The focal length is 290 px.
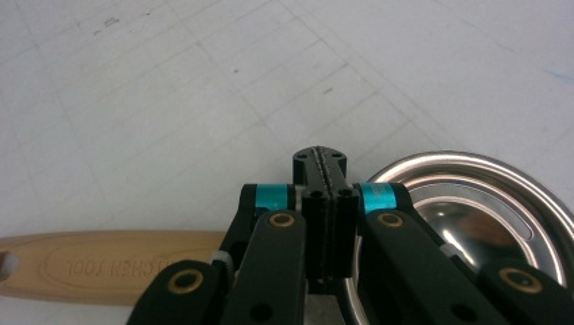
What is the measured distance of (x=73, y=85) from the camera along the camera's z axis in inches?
5.73

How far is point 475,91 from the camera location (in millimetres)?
125

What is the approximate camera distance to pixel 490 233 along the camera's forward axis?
0.295ft

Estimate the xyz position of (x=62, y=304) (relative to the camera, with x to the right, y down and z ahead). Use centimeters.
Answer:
(-7.8, 4.9, 10.2)

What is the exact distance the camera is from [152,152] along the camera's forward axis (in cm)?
12.6

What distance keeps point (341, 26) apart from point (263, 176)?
0.286ft

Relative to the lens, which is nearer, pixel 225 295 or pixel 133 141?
pixel 225 295

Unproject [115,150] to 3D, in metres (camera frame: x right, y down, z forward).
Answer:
(-0.075, -0.005, 0.128)

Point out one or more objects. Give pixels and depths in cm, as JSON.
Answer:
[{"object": "round metal bowl", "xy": [474, 209], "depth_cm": 9.2}, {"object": "wooden handle", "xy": [100, 264], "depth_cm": 10.3}]

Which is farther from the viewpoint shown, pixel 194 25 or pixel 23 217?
pixel 194 25

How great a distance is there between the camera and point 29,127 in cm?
13.8

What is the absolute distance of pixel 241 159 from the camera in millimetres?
121

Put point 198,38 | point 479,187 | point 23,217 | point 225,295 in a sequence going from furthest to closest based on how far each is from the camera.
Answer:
point 198,38 → point 23,217 → point 479,187 → point 225,295

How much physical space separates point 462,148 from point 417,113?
0.022 m

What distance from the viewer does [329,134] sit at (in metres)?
0.122

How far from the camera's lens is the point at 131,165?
0.408 feet

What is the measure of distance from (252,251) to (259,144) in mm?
68

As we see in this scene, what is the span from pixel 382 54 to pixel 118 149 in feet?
0.417
